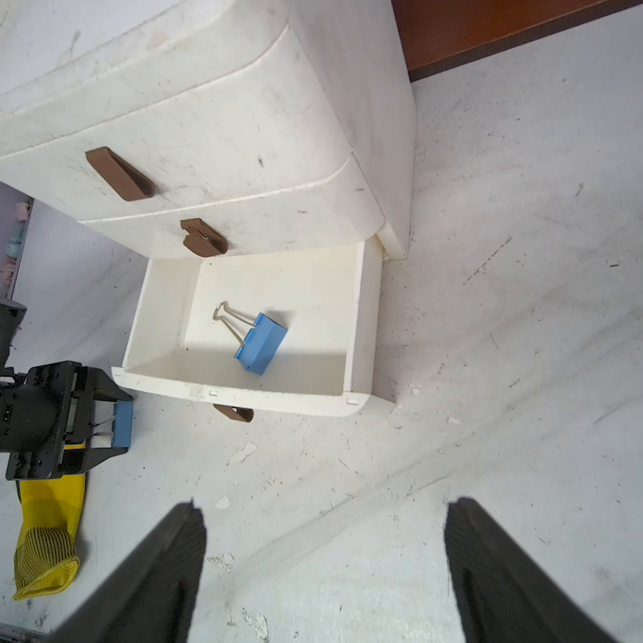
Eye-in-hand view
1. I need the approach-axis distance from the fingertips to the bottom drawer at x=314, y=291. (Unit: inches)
11.3 inches
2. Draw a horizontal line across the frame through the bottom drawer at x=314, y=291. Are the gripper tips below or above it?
below
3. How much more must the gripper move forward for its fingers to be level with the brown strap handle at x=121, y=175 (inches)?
6.3 inches
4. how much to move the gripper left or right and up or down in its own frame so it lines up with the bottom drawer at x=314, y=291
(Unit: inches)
0.4 inches to the left, then 2.4 inches down
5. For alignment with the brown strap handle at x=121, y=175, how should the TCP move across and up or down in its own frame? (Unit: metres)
0.119 metres to the left, then 0.062 metres up
